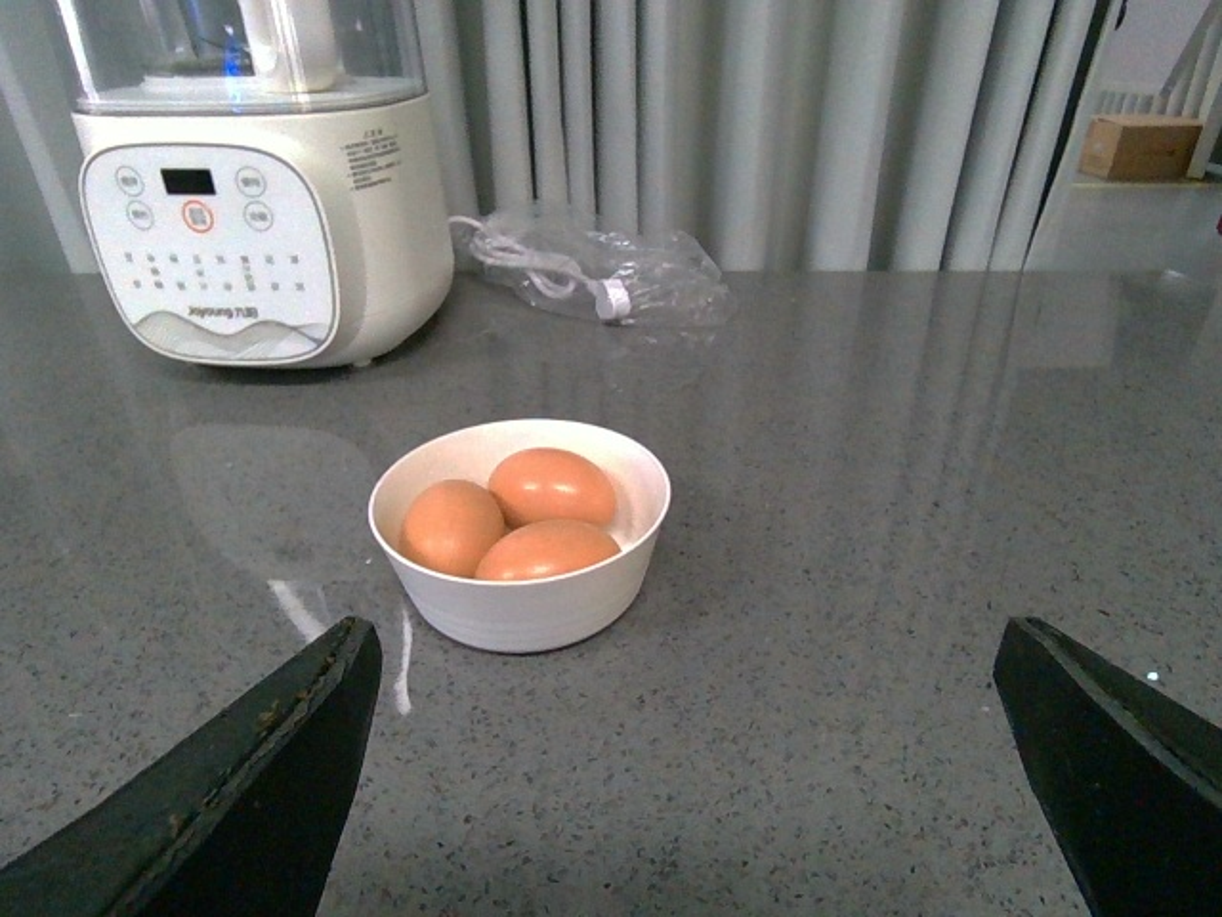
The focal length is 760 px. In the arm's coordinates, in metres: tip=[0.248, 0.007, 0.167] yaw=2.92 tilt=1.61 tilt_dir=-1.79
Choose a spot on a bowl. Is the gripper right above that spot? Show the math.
Bowl: pixel (531, 616)
Where the gripper would land: below the picture
Error right in the picture ≈ -0.040 m
Error up in the picture ≈ 0.132 m
Picture right, in the arm's axes = (cos(yaw), sin(yaw)) = (cos(2.92), sin(2.92)) = (-0.976, 0.220)
Picture up, in the arm's axes = (-sin(yaw), cos(yaw)) = (-0.220, -0.976)
Move = error right × picture right + error up × picture up = -0.040 × (-0.976, 0.220) + 0.132 × (-0.220, -0.976) = (0.010, -0.138) m
New position = tip + move = (0.248, 0.007) + (0.010, -0.138) = (0.258, -0.131) m
Length of the move = √(0.010² + (-0.138)²) = 0.138 m
Lined up (within 0.02 m)? 0.138 ≥ 0.02, so no
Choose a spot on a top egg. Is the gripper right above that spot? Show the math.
Top egg: pixel (545, 482)
Where the gripper would land: below the picture
Error right in the picture ≈ -0.040 m
Error up in the picture ≈ 0.198 m
Picture right, in the arm's axes = (cos(yaw), sin(yaw)) = (cos(2.92), sin(2.92)) = (-0.976, 0.220)
Picture up, in the arm's axes = (-sin(yaw), cos(yaw)) = (-0.220, -0.976)
Move = error right × picture right + error up × picture up = -0.040 × (-0.976, 0.220) + 0.198 × (-0.220, -0.976) = (-0.005, -0.202) m
New position = tip + move = (0.248, 0.007) + (-0.005, -0.202) = (0.243, -0.195) m
Length of the move = √((-0.005)² + (-0.202)²) = 0.202 m
Lined up (within 0.02 m)? 0.202 ≥ 0.02, so no
